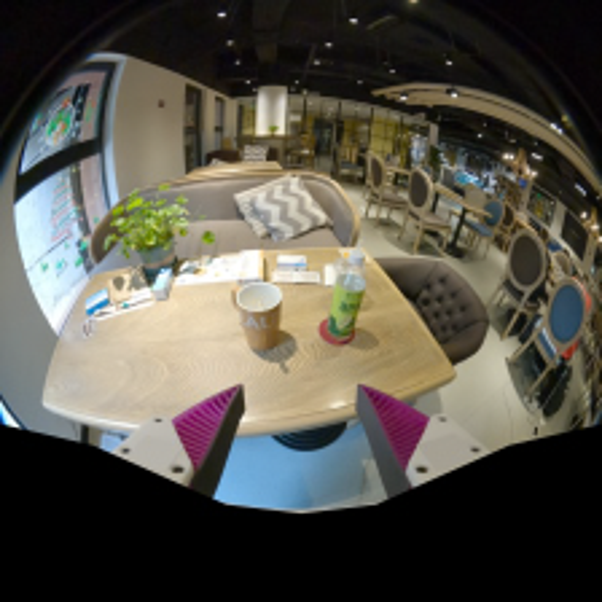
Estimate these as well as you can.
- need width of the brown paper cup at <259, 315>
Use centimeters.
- 7.2 centimeters or so.
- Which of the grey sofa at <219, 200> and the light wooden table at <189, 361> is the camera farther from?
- The grey sofa lies farther out.
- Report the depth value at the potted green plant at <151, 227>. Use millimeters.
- 564 millimeters.
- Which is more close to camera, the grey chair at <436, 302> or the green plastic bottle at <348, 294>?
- The nearer one is the green plastic bottle.
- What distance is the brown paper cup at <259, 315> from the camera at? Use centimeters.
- 42.7 centimeters, roughly.
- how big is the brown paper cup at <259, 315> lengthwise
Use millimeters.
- Probably 144 millimeters.
